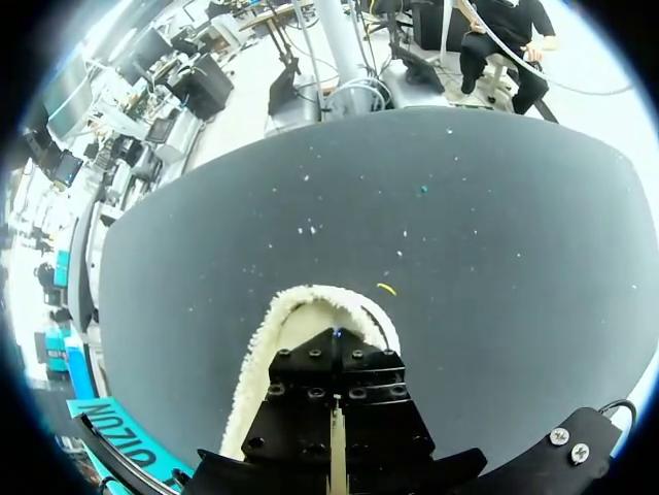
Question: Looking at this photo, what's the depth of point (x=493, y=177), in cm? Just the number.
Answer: 12.7

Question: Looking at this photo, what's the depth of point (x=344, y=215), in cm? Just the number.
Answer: 14.9

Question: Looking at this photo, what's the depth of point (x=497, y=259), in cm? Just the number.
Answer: 11.6

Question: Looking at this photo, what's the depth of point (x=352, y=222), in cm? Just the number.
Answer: 14.6

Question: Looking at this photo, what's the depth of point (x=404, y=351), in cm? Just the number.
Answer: 12.1

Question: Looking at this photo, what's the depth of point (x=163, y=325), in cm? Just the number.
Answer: 17.7

